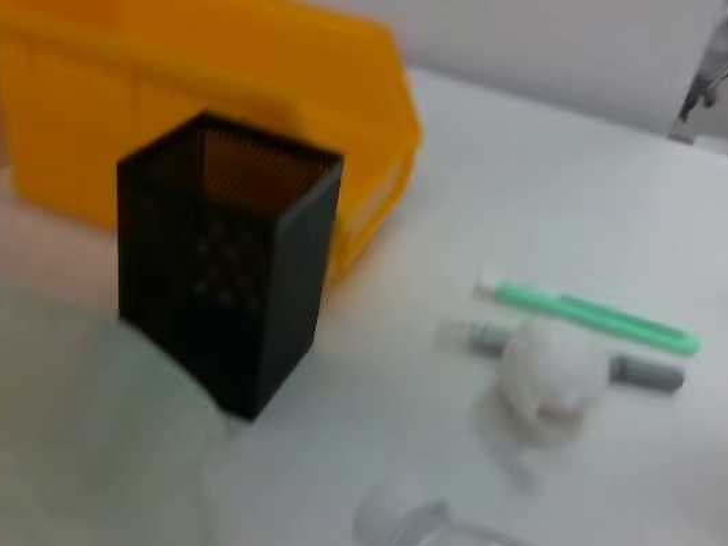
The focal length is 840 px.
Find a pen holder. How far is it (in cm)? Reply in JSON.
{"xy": [265, 237], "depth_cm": 32.2}
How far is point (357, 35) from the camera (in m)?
0.492
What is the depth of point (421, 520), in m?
0.288
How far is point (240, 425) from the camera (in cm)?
37.9
